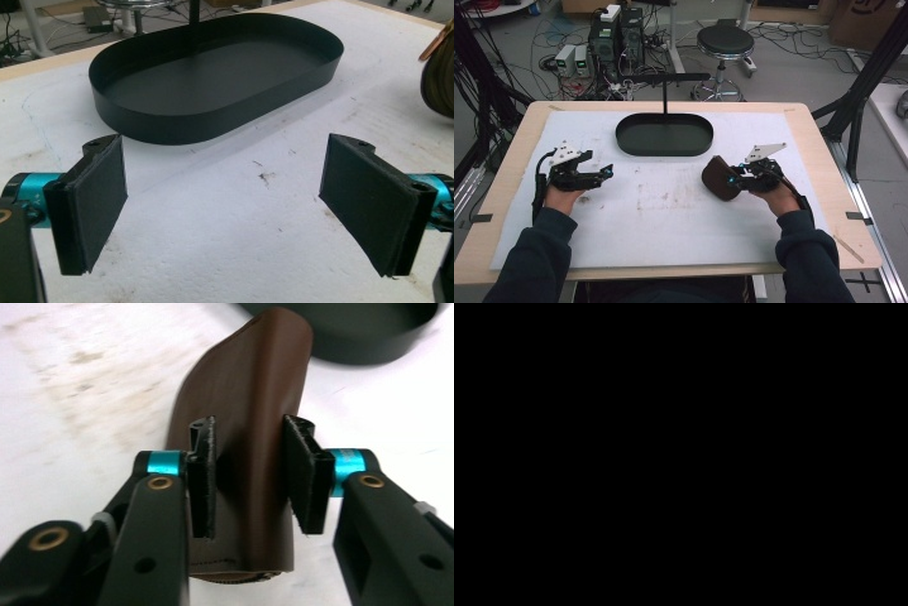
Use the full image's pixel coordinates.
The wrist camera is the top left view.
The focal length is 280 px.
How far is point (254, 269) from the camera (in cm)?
15.7
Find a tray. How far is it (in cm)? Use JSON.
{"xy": [216, 116], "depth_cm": 22.3}
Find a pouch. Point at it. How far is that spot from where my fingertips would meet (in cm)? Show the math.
Where the fingertips would meet: at (223, 166), depth ≈ 11.4 cm
Pouch: at (450, 71), depth ≈ 24.6 cm
Forward = object depth − fingertip depth = 24.6 − 11.4 = 13.2 cm
Right of the fingertips ≈ 21.4 cm
Down from the fingertips ≈ -7.6 cm
Straight-line distance = √(forward² + right² + down²) = √(13.2² + 21.4² + (-7.6)²) = 26.3 cm
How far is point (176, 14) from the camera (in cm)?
218.9
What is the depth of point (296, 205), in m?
0.191
